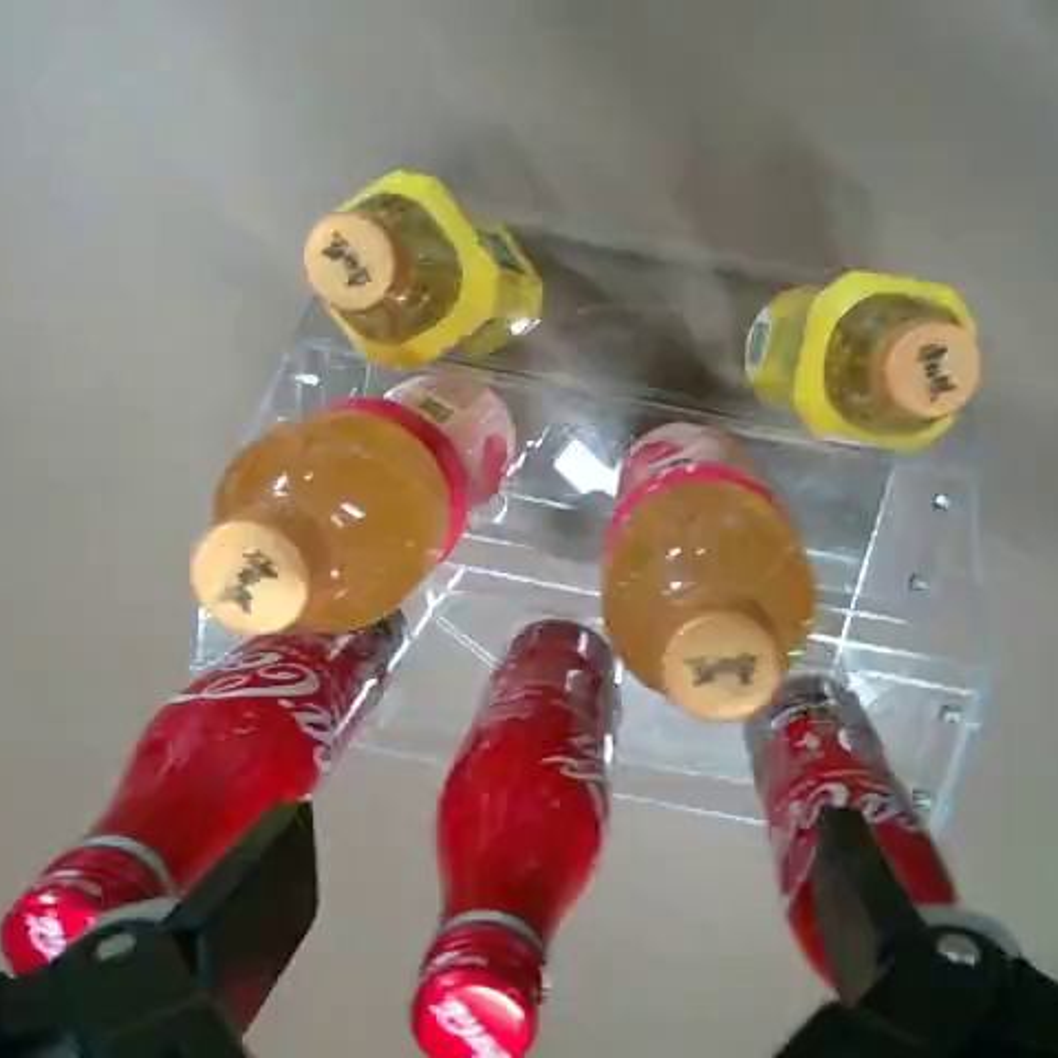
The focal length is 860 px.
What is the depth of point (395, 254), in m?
0.257
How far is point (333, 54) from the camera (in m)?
0.441
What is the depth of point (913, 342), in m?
0.256
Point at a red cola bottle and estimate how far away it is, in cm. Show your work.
Location: (521, 814)
Edge pixels: (440, 831), (597, 852)
Span in pixels = sqrt((597 - 440)^2 + (852 - 831)^2) = 158 px
True span ≈ 4.4 cm
Distance from the camera = focal length * true span / span in pixels = 860 * 4.4 / 158 = 23.9 cm
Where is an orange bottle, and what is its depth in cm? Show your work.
Location: (708, 578)
Edge pixels: (604, 557), (814, 587)
Span in pixels = sqrt((814 - 604)^2 + (587 - 557)^2) = 212 px
True span ≈ 6.1 cm
Distance from the camera = focal length * true span / span in pixels = 860 * 6.1 / 212 = 24.7 cm
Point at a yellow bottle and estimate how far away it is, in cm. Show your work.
Location: (869, 358)
Edge pixels: (848, 438), (880, 273)
Span in pixels = sqrt((880 - 848)^2 + (438 - 273)^2) = 168 px
True span ≈ 5.8 cm
Distance from the camera = focal length * true span / span in pixels = 860 * 5.8 / 168 = 29.7 cm
